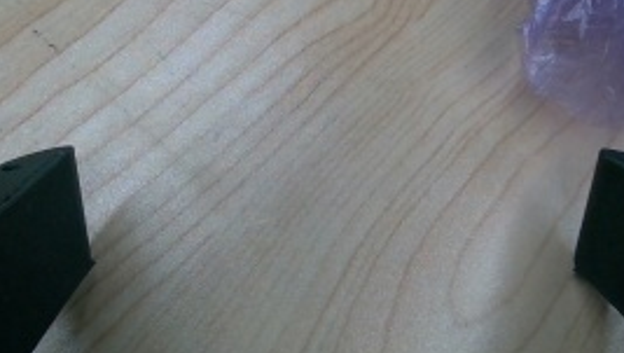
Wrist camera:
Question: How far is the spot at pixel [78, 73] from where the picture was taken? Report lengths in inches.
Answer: Maybe 4.4 inches.

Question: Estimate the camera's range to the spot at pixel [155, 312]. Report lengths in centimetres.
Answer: Around 9.3 centimetres.

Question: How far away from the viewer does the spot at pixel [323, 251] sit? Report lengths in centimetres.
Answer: Estimated at 9.8 centimetres.

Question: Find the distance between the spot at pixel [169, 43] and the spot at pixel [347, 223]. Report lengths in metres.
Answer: My estimate is 0.058 metres.

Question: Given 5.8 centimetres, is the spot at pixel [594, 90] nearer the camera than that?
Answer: nope

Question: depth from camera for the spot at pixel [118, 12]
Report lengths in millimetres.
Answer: It's roughly 118 millimetres from the lens.

